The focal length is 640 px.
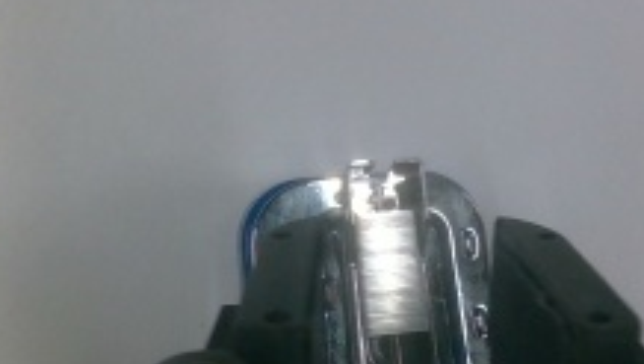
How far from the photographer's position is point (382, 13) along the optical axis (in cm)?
17.6

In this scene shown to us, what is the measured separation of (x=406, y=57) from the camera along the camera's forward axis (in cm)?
17.2

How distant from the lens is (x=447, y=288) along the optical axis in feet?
0.43

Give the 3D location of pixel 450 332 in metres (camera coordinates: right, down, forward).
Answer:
(0.027, 0.032, 0.133)

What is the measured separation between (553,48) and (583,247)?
2.17 inches

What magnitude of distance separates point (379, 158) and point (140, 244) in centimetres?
6.2

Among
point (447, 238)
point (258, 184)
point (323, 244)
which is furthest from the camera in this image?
point (258, 184)

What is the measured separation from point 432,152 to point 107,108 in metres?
0.08

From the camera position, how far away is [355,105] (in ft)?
0.55

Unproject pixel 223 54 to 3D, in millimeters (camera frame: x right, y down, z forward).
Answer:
(-25, -32, 169)

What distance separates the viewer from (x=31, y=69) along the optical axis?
0.542ft

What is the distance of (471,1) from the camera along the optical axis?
0.585 ft

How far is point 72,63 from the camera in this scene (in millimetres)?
166

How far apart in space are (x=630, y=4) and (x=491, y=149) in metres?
0.06

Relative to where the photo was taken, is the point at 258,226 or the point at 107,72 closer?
the point at 258,226

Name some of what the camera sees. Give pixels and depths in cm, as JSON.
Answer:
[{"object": "stapler", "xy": [385, 250], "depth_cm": 12.3}]

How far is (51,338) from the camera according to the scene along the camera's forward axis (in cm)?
14.7

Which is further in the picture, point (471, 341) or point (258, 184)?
point (258, 184)
